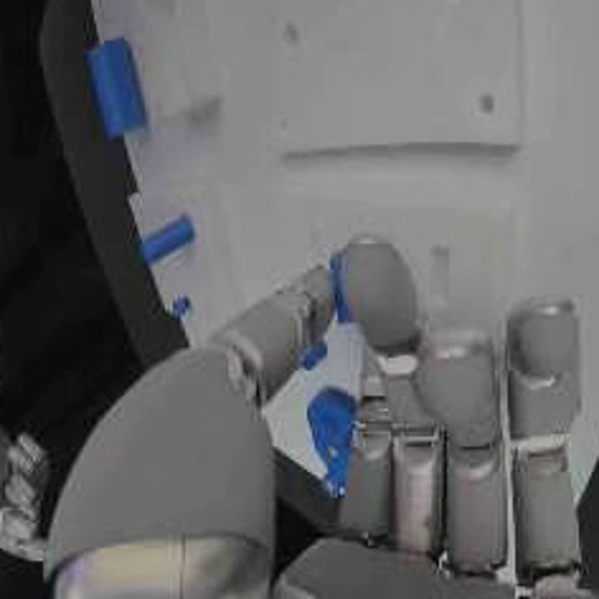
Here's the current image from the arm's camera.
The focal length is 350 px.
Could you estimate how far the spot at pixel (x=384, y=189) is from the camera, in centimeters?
13.6 cm
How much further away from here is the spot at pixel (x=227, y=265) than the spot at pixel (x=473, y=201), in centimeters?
12.7 cm
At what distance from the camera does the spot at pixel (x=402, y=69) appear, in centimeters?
10.5 cm
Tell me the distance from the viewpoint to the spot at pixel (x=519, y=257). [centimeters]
10.7 cm
